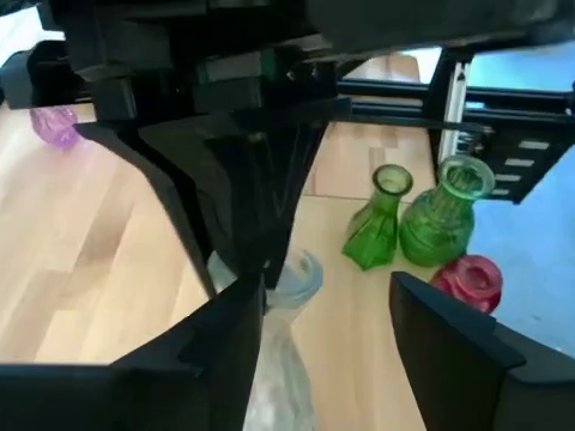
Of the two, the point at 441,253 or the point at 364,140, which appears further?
the point at 364,140

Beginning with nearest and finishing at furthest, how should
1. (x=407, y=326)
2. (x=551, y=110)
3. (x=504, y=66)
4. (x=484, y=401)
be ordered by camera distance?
1. (x=484, y=401)
2. (x=407, y=326)
3. (x=551, y=110)
4. (x=504, y=66)

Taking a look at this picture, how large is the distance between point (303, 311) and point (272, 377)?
28.4 cm

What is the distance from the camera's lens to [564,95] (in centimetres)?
63.5

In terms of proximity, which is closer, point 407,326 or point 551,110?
point 407,326

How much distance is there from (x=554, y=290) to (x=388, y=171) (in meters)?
1.336

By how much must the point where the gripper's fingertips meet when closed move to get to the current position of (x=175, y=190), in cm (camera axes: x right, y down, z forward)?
(-4.8, -2.8, 2.2)

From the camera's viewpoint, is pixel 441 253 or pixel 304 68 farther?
pixel 441 253

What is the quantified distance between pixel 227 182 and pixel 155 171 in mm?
25

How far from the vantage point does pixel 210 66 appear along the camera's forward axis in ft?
0.344

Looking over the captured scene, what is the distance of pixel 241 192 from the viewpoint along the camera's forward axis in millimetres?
121

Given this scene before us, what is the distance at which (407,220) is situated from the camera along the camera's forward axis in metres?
0.411

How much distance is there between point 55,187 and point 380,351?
0.492 metres

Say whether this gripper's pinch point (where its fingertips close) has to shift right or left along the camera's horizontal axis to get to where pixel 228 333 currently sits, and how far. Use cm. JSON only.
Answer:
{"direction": "left", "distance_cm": 2.1}

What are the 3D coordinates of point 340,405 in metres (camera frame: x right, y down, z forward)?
(0.051, 0.180, 0.364)

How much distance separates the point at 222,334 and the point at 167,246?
46.3cm

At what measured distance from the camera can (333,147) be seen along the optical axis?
1.965 feet

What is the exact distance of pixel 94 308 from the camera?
0.459 metres

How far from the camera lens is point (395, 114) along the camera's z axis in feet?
2.036

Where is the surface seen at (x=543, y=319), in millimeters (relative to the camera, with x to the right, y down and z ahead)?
(860, 349, 1286)

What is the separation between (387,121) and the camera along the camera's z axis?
0.618 metres

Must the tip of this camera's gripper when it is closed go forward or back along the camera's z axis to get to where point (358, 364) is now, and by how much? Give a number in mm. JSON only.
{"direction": "forward", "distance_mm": 275}

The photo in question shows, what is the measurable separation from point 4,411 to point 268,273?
0.097m

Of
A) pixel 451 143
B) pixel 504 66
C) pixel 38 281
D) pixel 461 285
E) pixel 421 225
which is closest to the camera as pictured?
pixel 461 285

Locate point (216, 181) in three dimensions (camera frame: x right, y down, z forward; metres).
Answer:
(-0.022, -0.011, 0.123)

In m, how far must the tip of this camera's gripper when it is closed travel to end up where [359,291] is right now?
0.331

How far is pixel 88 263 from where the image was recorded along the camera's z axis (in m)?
0.491
